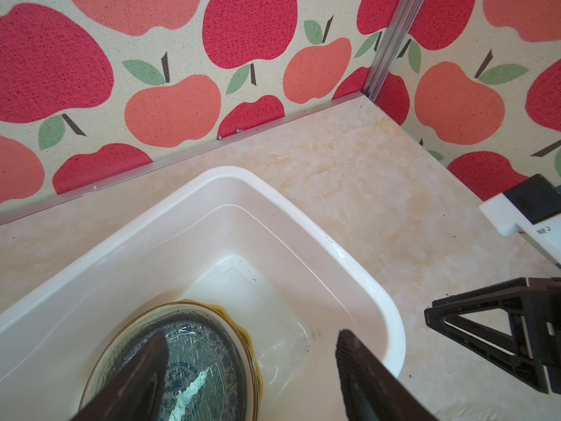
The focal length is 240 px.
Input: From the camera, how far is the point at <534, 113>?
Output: about 18.3 in
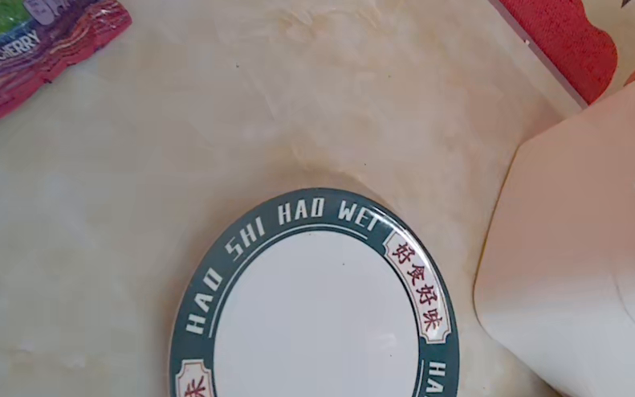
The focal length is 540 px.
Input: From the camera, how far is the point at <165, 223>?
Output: about 12.0 in
